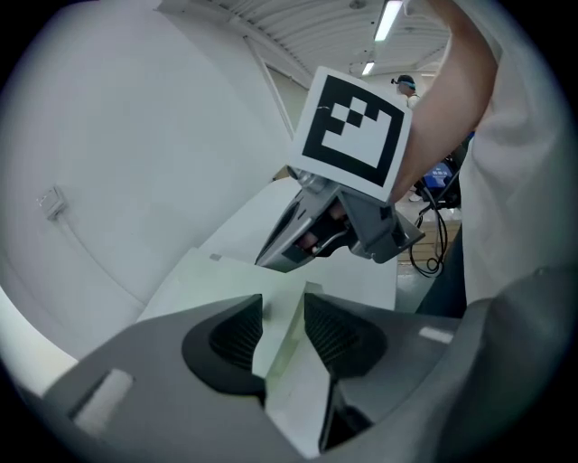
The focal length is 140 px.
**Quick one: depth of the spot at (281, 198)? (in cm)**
55.3 cm.

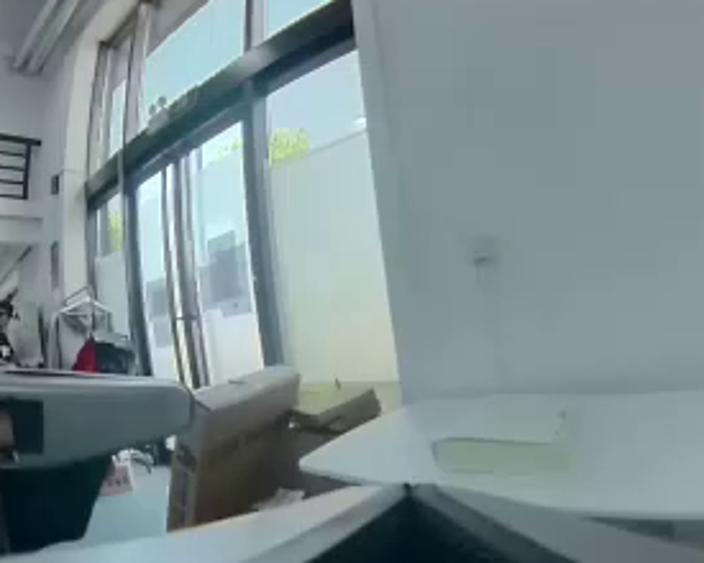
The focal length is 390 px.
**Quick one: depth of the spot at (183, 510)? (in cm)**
100.8 cm.

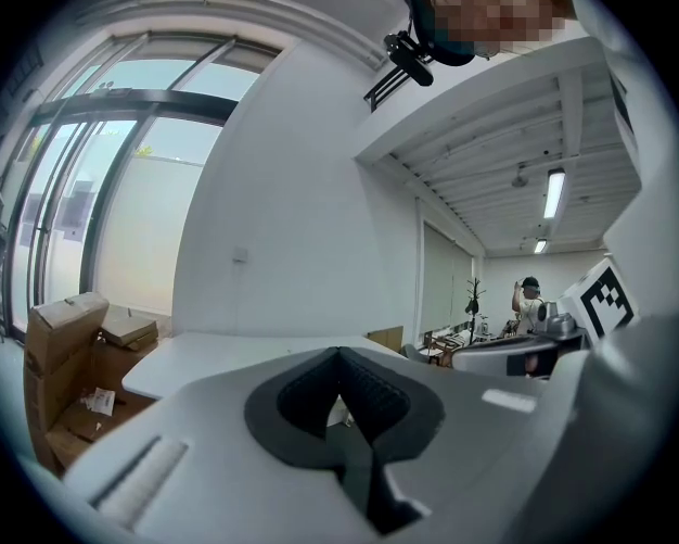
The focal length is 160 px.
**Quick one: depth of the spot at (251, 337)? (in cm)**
93.5 cm.

